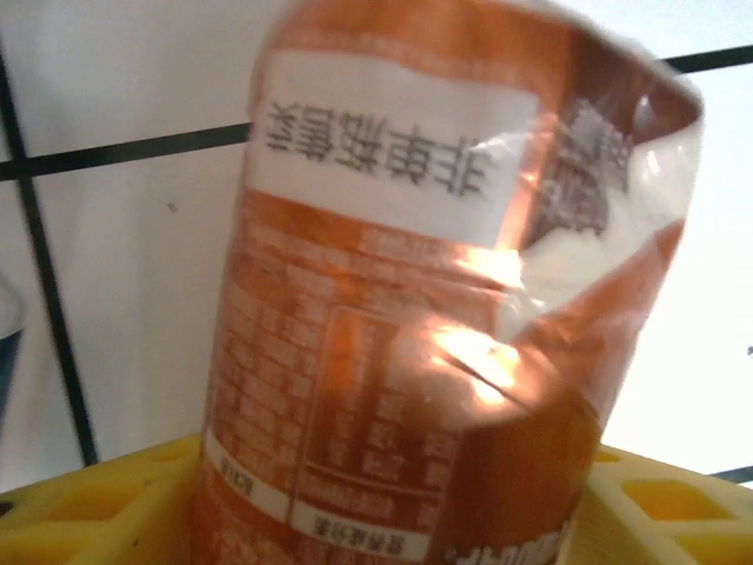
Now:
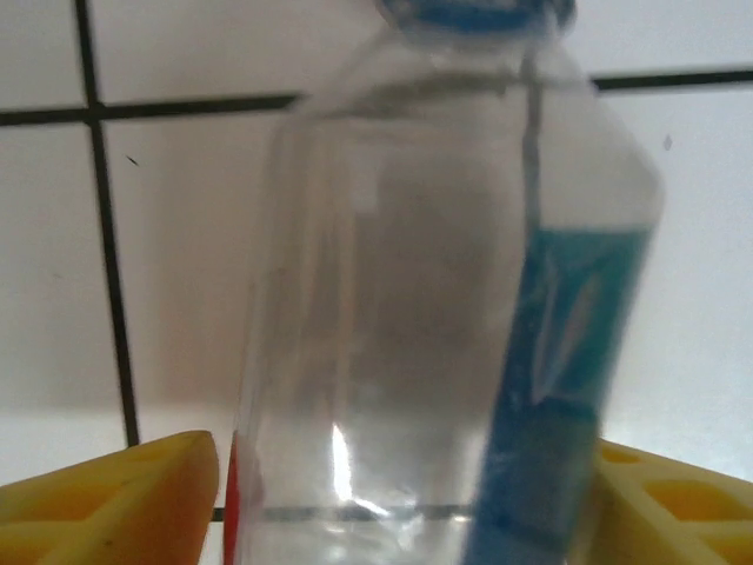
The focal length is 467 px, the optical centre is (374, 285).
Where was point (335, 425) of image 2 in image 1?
out of view
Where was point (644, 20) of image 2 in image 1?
[123, 91]
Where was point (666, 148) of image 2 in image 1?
[175, 213]
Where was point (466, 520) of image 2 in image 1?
out of view
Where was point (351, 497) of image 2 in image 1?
out of view
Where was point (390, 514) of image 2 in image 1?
out of view
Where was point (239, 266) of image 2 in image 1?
out of view
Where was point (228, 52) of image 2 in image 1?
out of view
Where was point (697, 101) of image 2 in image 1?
[194, 164]
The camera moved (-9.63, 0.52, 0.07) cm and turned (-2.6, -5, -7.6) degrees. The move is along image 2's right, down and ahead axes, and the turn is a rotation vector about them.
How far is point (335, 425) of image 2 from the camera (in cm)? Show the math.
In image 1: out of view, so can't triangulate
Depth ≈ 11.0 cm
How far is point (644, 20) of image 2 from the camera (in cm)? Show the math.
In image 1: (123, 91)
Lens distortion: small
Corrected for the turn = (123, 91) rotated by (2.6, 5, 7.6) degrees = (197, 45)
Shift in x = 197 - 644 = -447 px
Pixels from centre = 197 - 374 = -177 px
Depth = (focal length × move right - pixels from centre × move ahead) / shift = (467 × (-9.63) - (-177) × 0.07) / (-447) = (-4497.21 - (-12.39)) / (-447) = -4484.82 / (-447) = 10.0 cm
